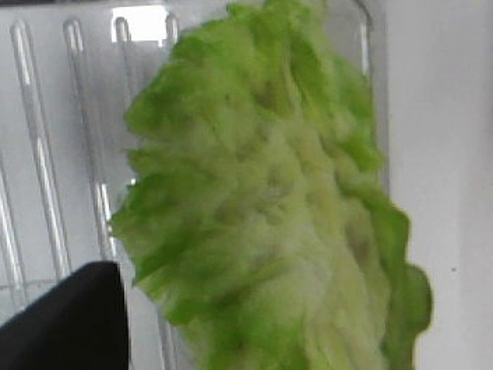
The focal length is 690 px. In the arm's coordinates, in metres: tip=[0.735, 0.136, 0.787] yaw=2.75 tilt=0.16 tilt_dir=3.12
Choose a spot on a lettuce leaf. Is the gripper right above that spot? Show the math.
Lettuce leaf: at (266, 226)
Spot straight below the gripper: (318, 255)
Offset right in the picture ≈ -0.009 m
Offset up in the picture ≈ -0.005 m, after correcting for the viewing angle (in raw pixels, the point is above the landing spot)
Picture right, in the arm's axes = (cos(yaw), sin(yaw)) = (cos(2.75), sin(2.75)) = (-0.924, 0.382)
Picture up, in the arm's axes = (-sin(yaw), cos(yaw)) = (-0.382, -0.924)
Move = offset right × picture right + offset up × picture up = -0.009 × (-0.924, 0.382) + (-0.005) × (-0.382, -0.924) = (0.010, 0.001) m
New position = tip + move = (0.735, 0.136) + (0.010, 0.001) = (0.745, 0.137) m
Length of the move = √(0.010² + 0.001²) = 0.010 m
Lined up (within 0.02 m)? 0.010 < 0.02, so yes
